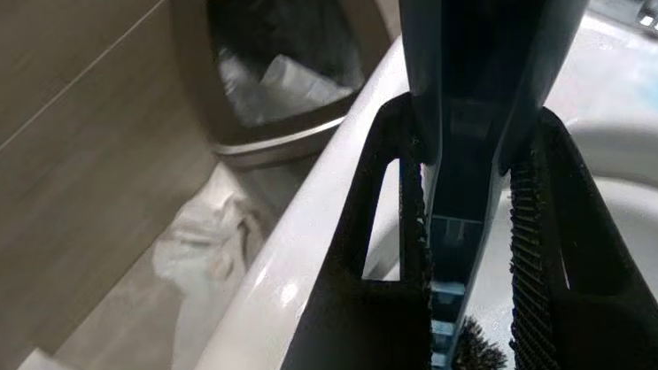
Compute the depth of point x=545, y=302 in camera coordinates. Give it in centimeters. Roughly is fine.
Roughly 8 centimeters.
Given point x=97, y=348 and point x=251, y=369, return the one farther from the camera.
Point x=97, y=348 is farther.
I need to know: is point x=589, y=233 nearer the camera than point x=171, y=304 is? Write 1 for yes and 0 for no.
1
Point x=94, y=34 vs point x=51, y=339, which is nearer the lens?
Point x=94, y=34 is closer to the camera.
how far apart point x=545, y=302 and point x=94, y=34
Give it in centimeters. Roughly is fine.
Looks like 54 centimeters.
